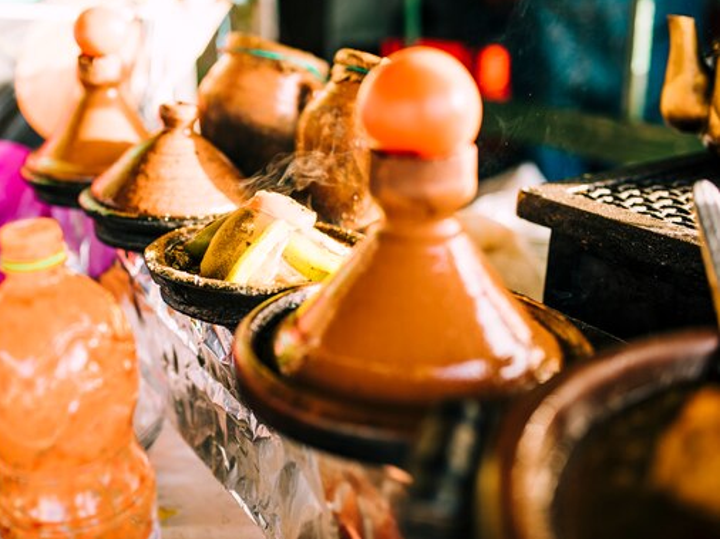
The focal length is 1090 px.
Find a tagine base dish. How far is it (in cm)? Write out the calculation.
Position in the image: (335, 411)
Endpoints: (241, 394), (591, 351)
Size in pixels = sqrt((591 - 241)**2 + (394 - 351)**2) = 353 px
True size ~ 24.9 cm
Depth = focal length * true size / size in pixels = 1090 * 24.9 / 353 = 76.9 cm
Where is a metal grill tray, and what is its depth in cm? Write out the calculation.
Position in the image: (626, 245)
Endpoints: (545, 184), (712, 315)
Size in pixels = sqrt((712 - 545)**2 + (315 - 184)**2) = 212 px
True size ~ 21.5 cm
Depth = focal length * true size / size in pixels = 1090 * 21.5 / 212 = 110.5 cm
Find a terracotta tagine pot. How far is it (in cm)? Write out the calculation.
Position in the image: (404, 295)
Endpoints: (366, 457), (460, 64)
Size in pixels = sqrt((460 - 366)**2 + (457 - 64)**2) = 404 px
True size ~ 29.4 cm
Depth = focal length * true size / size in pixels = 1090 * 29.4 / 404 = 79.3 cm
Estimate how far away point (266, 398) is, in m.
0.788
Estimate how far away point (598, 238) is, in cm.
108.5
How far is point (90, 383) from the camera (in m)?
1.016
